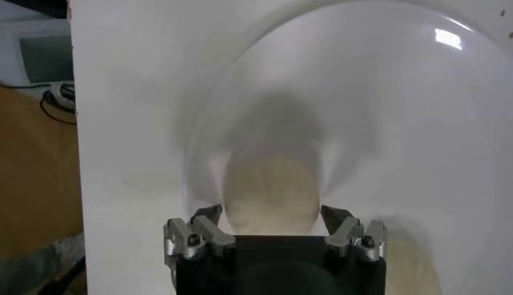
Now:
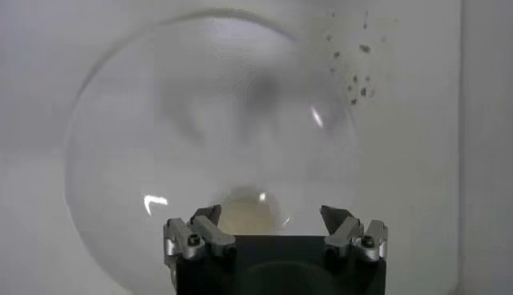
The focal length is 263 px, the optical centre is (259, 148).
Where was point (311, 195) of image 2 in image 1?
[478, 220]
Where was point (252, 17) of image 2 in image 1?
out of view
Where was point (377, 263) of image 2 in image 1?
on the gripper
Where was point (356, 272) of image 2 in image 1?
on the gripper
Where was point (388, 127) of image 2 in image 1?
out of view
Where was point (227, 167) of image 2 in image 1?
[366, 185]
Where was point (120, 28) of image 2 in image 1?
[236, 21]
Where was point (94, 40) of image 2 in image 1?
[207, 39]
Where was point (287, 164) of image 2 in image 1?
[444, 180]
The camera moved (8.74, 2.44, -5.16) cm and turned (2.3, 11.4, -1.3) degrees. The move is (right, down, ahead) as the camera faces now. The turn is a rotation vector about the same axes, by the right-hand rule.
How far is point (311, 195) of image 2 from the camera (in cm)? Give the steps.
Same point in image 1: (478, 220)
Lens distortion: small
Corrected for the turn = (478, 220) rotated by (-2.3, -11.4, 1.3) degrees = (401, 225)
Shift in x = 401 - 311 = 90 px
Pixels from centre = 401 - 259 = 142 px
Depth = (focal length * move right - pixels from centre * move ahead) / shift = (263 * 8.74 - 142 * (-5.16)) / 90 = (2298.62 - (-732.72)) / 90 = 3031.34 / 90 = 33.7 cm
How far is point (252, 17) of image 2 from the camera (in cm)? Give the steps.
Same point in image 1: out of view, so can't triangulate
Depth by eye: about 31.5 cm
